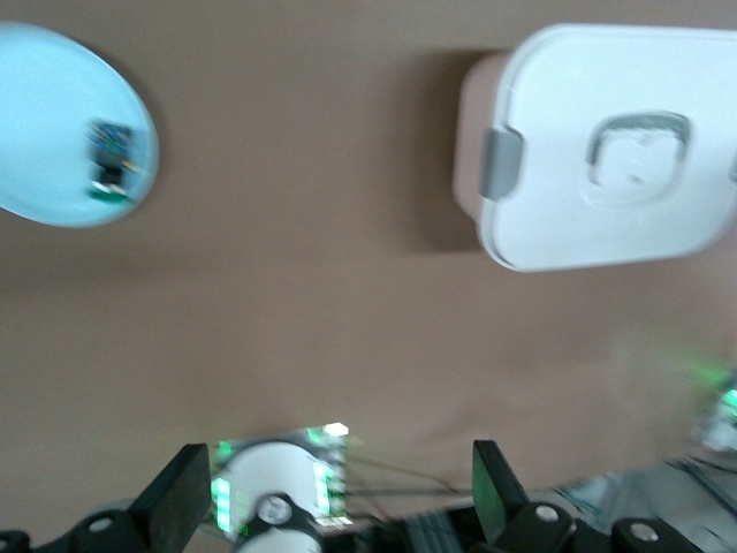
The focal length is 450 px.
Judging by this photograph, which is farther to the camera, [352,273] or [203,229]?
[352,273]

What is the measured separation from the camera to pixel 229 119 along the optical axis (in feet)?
1.593

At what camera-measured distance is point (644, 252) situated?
20.54 inches

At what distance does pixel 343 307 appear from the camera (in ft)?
2.046

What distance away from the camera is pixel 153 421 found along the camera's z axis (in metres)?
0.626

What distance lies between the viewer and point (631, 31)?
1.332 ft

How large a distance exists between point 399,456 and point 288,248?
440 millimetres

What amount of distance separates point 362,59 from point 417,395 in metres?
0.501

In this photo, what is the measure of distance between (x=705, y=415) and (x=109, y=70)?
1231 millimetres

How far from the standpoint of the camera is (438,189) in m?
0.583

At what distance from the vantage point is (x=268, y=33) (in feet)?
1.508

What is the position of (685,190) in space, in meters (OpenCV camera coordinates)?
(0.355, -0.103, 0.501)

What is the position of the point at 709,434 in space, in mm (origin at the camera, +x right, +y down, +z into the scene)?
(764, 347, 1000)

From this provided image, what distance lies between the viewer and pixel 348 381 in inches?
26.84

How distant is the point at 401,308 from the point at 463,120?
0.879ft

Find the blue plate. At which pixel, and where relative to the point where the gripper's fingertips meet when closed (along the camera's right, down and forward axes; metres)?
[46, 126], offset (-0.316, -0.218, 0.279)

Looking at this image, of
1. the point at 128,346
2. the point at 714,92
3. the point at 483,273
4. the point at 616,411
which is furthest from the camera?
the point at 616,411

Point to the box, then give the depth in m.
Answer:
[610,150], 0.453 m

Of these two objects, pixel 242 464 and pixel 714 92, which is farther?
pixel 242 464
